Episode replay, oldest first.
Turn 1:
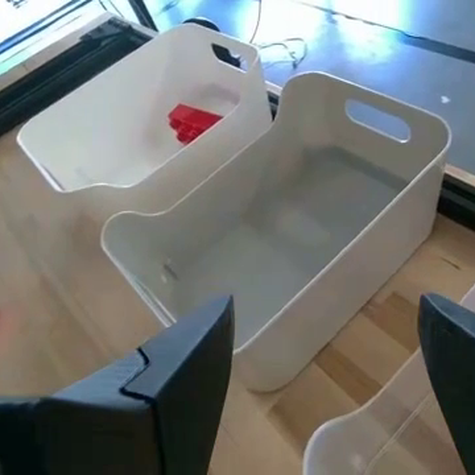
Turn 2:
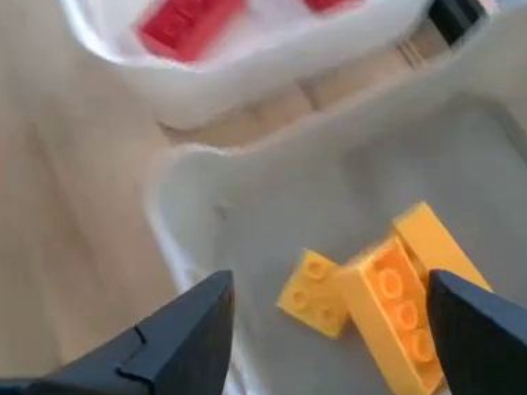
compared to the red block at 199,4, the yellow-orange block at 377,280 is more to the right in this shot.
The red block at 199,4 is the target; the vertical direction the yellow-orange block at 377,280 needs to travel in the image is up.
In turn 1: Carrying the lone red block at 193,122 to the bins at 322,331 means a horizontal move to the right in the frame.
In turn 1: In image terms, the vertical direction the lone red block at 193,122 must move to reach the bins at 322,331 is down.
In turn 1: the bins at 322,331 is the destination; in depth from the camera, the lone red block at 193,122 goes closer
